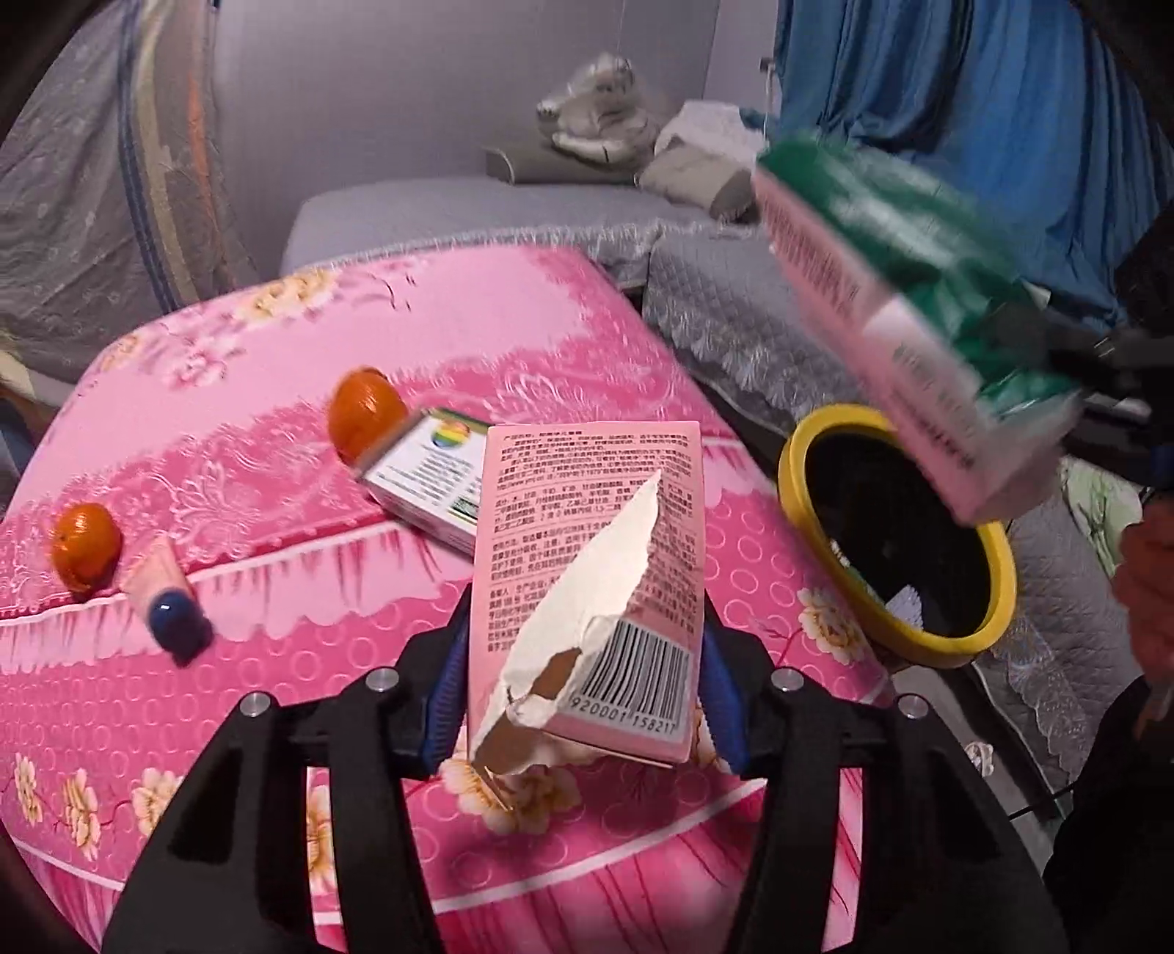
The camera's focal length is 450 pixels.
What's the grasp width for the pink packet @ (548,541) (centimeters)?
around 5.2 centimeters
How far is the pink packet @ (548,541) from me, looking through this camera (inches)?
around 4.0 inches
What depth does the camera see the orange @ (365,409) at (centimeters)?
around 23.8 centimeters
